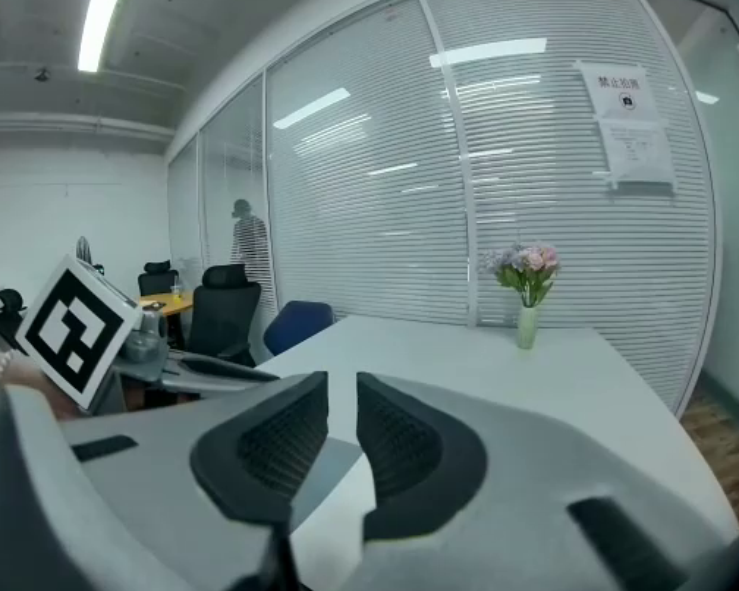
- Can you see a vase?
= yes
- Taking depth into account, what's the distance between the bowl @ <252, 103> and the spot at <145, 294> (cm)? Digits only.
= not in frame
